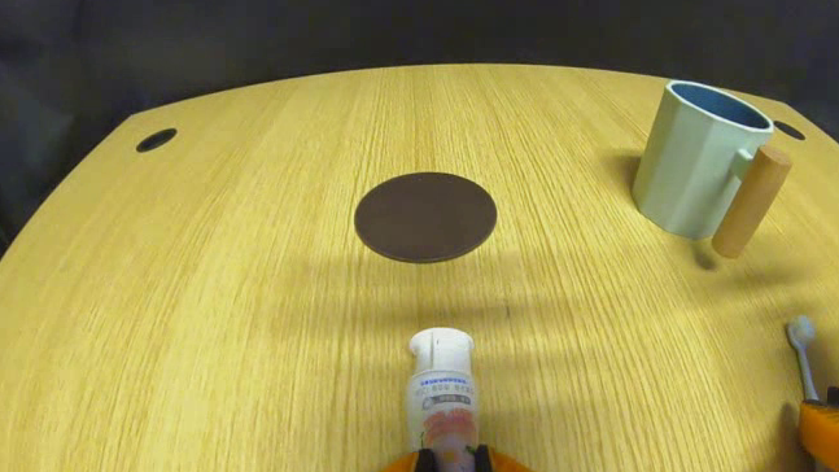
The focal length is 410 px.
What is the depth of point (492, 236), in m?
0.267
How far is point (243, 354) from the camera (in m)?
0.205
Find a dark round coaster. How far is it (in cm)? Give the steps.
Position in the image: (428, 213)
Edge pixels: (354, 217), (496, 217)
Span in the image = 496 − 354 = 142 px
Physical span ≈ 9.7 cm
Distance from the camera = focal length × physical span ÷ span in the image = 410 × 9.7 ÷ 142 = 28.0 cm
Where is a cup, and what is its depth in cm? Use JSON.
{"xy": [709, 131], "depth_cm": 20.1}
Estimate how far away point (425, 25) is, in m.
0.440
